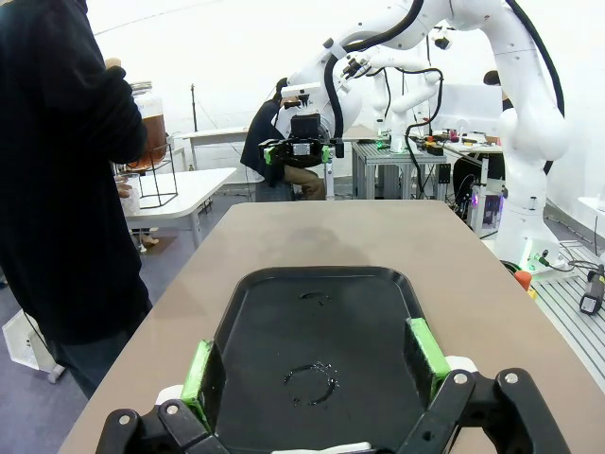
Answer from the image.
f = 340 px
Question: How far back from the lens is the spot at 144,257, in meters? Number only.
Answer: 2.65

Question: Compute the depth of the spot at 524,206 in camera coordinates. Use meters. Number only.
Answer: 0.71

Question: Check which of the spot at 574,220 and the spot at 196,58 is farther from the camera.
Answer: spot at 196,58

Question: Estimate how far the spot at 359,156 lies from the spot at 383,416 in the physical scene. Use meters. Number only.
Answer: 2.59

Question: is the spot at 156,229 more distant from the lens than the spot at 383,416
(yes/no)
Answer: Yes.

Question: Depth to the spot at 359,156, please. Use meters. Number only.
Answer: 2.71

